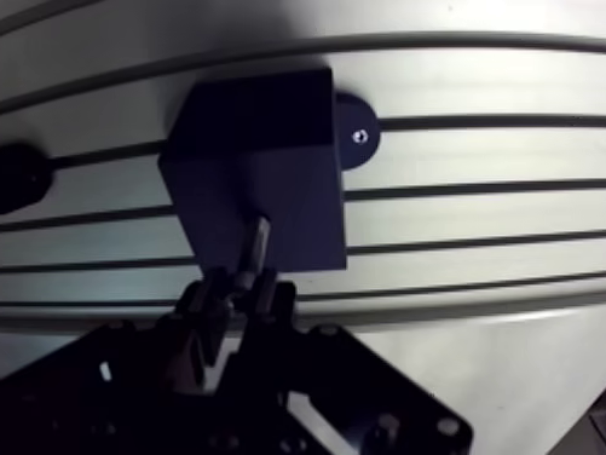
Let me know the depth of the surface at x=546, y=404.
477 mm
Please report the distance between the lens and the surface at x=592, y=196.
274 mm
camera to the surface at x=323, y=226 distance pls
207 mm
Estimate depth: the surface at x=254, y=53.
229 mm
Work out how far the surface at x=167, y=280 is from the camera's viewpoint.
353 mm
